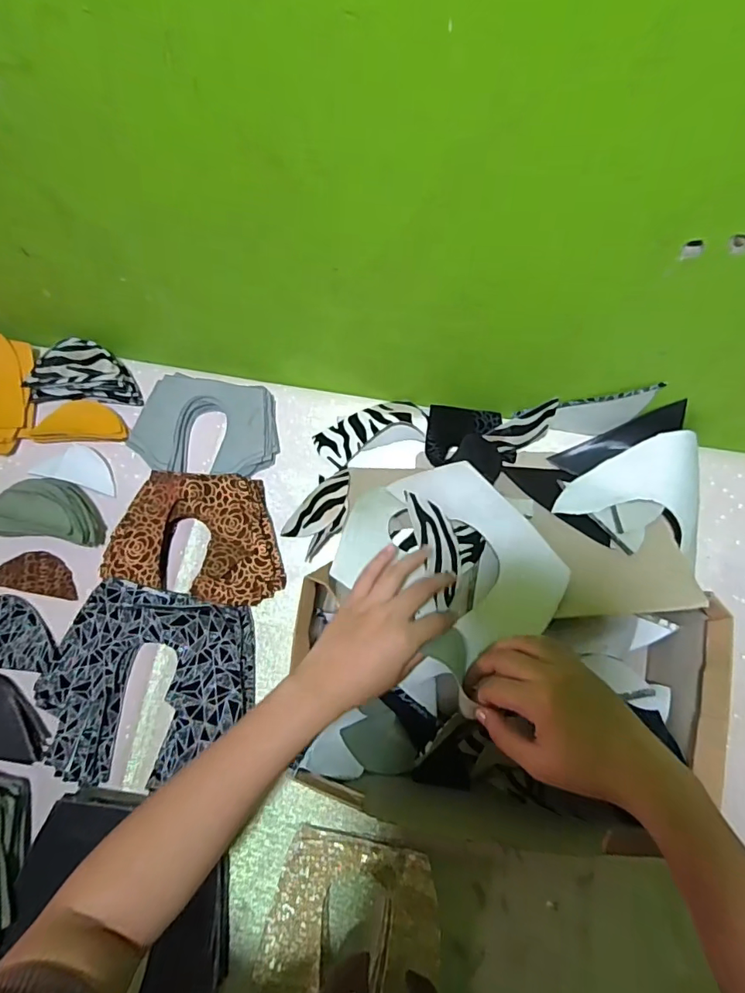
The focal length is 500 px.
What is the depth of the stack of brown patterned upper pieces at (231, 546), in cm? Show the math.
Edges: (99, 568), (284, 568)
Real span ≈ 19.8 cm
Apparent span = 284 - 99 = 185 px
Distance from the camera = focal length · real span / apparent span = 500 · 19.8 / 185 = 53.5 cm
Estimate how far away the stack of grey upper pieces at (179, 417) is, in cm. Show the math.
Edges: (129, 435), (279, 446)
Real span ≈ 17.4 cm
Apparent span = √((279 - 129)² + (446 - 435)²) = 150 px
Distance from the camera = focal length · real span / apparent span = 500 · 17.4 / 150 = 58.0 cm
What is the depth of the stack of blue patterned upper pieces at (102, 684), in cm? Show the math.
Edges: (34, 686), (255, 684)
Real span ≈ 21.8 cm
Apparent span = √((255 - 34)² + (686 - 684)²) = 221 px
Distance from the camera = focal length · real span / apparent span = 500 · 21.8 / 221 = 49.3 cm
